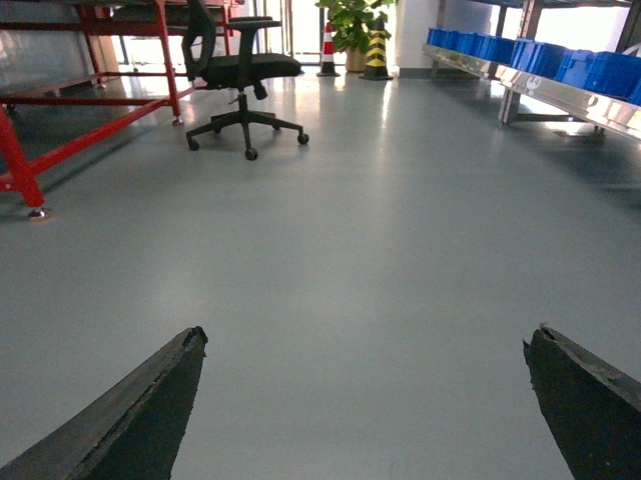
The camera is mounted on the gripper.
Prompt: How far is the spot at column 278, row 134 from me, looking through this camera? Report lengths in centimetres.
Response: about 242.9 cm

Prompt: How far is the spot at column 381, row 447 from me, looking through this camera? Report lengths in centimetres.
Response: about 70.5 cm

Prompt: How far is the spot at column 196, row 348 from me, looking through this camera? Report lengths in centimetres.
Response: about 9.8 cm

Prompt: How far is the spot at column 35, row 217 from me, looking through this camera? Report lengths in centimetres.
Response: about 144.6 cm

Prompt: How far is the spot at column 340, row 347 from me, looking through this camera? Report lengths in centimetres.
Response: about 91.4 cm

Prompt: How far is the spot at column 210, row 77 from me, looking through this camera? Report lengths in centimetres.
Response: about 191.9 cm

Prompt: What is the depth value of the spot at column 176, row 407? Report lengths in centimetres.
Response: about 8.7 cm

